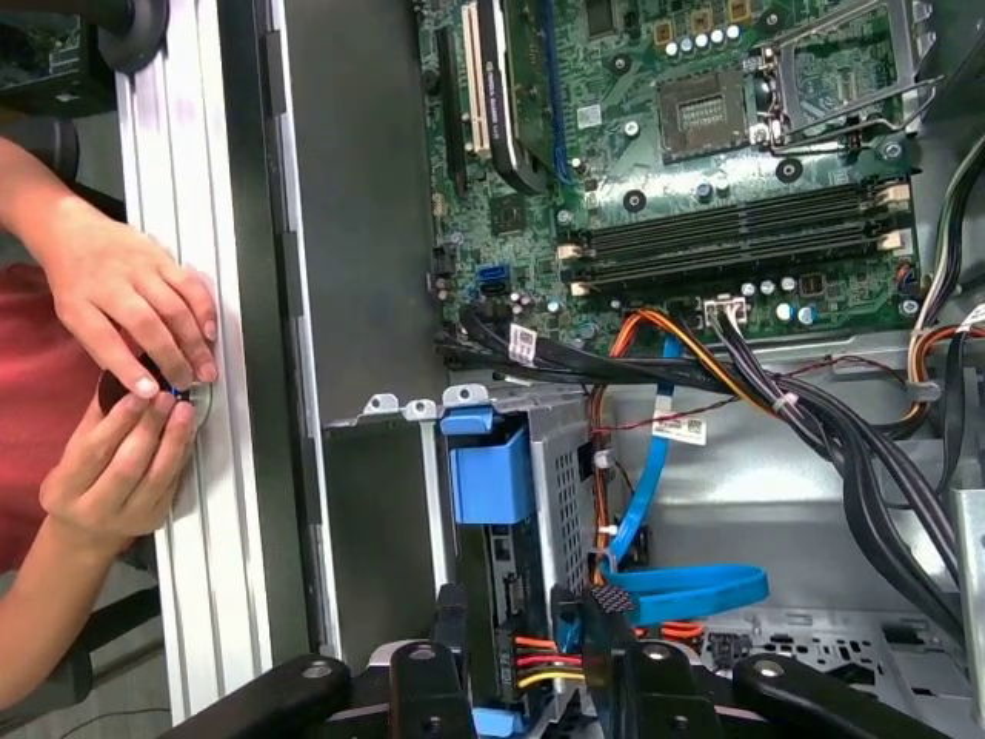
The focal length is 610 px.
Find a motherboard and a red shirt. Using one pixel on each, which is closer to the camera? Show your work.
Motherboard: at (685, 157), depth ≈ 31.4 cm
Red shirt: at (50, 376), depth ≈ 62.3 cm
Depths: 31.4 < 62.3
Closer: motherboard
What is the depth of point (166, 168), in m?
0.489
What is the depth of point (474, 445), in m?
0.213
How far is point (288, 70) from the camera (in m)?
0.227
